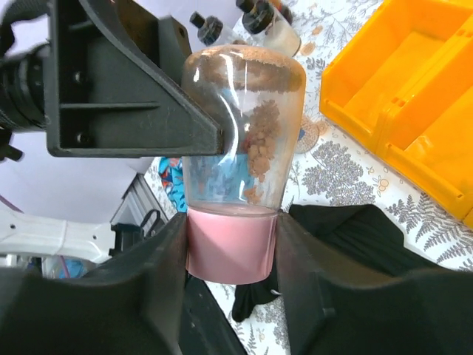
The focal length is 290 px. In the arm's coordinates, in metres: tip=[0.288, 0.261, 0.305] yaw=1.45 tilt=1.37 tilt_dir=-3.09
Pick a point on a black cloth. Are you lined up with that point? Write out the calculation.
Black cloth: at (360, 232)
Spot straight below the gripper: (234, 218)
Gap right in the image ~ -0.021 m, after correcting for the viewing angle (in raw pixels, the point is right of the landing spot)
Gap up in the image ~ 0.050 m, after correcting for the viewing angle (in raw pixels, the point is below the landing spot)
Image right, in the arm's axes = (cos(yaw), sin(yaw)) = (cos(1.45), sin(1.45)) = (0.121, 0.993)
Image up, in the arm's axes = (-sin(yaw), cos(yaw)) = (-0.993, 0.121)
Move = gap right * image right + gap up * image up = -0.021 * (0.121, 0.993) + 0.050 * (-0.993, 0.121) = (-0.052, -0.015) m
New position = tip + move = (0.288, 0.261) + (-0.052, -0.015) = (0.236, 0.246) m
Length of the move = sqrt((-0.052)**2 + (-0.015)**2) = 0.054 m
Lined up (within 0.02 m)? 0.054 >= 0.02, so no
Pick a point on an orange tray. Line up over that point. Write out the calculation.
Orange tray: at (389, 78)
Spot straight below the gripper: (234, 218)
Gap right in the image ~ 0.056 m
Gap up in the image ~ 0.267 m
Image right, in the arm's axes = (cos(yaw), sin(yaw)) = (cos(1.45), sin(1.45)) = (0.121, 0.993)
Image up, in the arm's axes = (-sin(yaw), cos(yaw)) = (-0.993, 0.121)
Move = gap right * image right + gap up * image up = 0.056 * (0.121, 0.993) + 0.267 * (-0.993, 0.121) = (-0.258, 0.088) m
New position = tip + move = (0.288, 0.261) + (-0.258, 0.088) = (0.030, 0.349) m
Length of the move = sqrt((-0.258)**2 + 0.088**2) = 0.273 m
Already lined up (within 0.02 m)? 0.273 >= 0.02, so no
